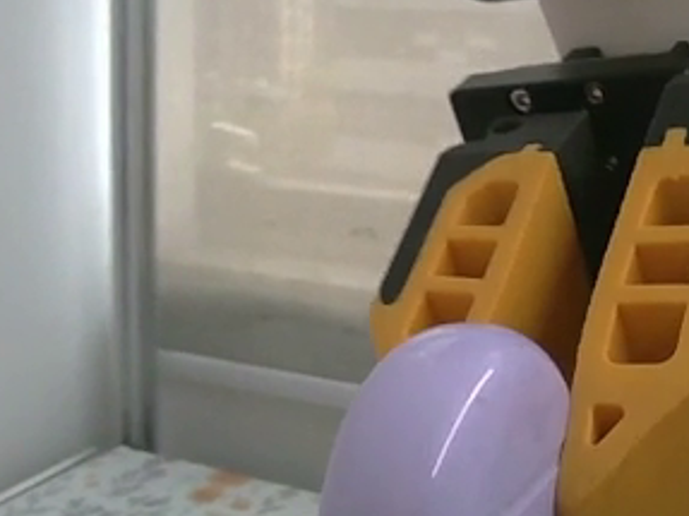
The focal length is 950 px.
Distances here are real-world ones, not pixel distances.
straight-line distance point [121, 198] to point [114, 20]: 16.8 centimetres
distance camera to point [97, 394]: 100.5 centimetres
camera range to point [603, 476]: 12.0 centimetres
point [226, 169] z distance from camera: 97.4 centimetres
point-to-point distance point [207, 279]–point [226, 169]: 11.9 centimetres
point [54, 166] to point [603, 476] dist: 84.8 centimetres
point [54, 166] camera range: 90.7 centimetres
point [121, 198] camera range: 95.3 centimetres
